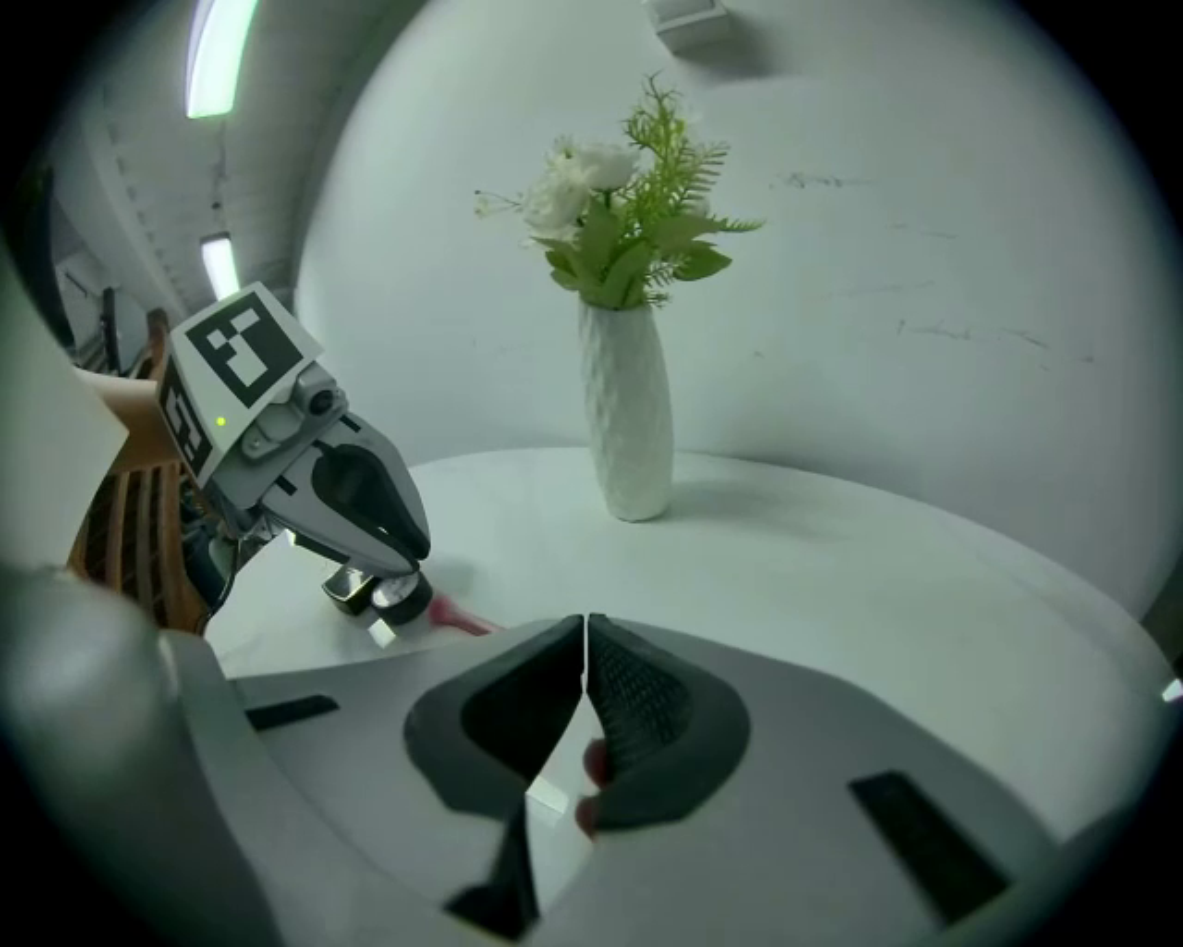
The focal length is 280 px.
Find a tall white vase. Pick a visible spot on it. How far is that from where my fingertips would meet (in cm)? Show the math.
Where the fingertips would meet: at (574, 608), depth ≈ 10.7 cm
Tall white vase: at (625, 385), depth ≈ 19.3 cm
Ahead = object depth − fingertip depth = 19.3 − 10.7 = 8.6 cm
Right of the fingertips ≈ 3.1 cm
Down from the fingertips ≈ -11.8 cm
Distance = √(ahead² + right² + down²) = √(8.6² + 3.1² + (-11.8)²) = 14.9 cm
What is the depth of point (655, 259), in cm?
14.9
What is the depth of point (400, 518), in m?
0.167
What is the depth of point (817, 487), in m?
0.241
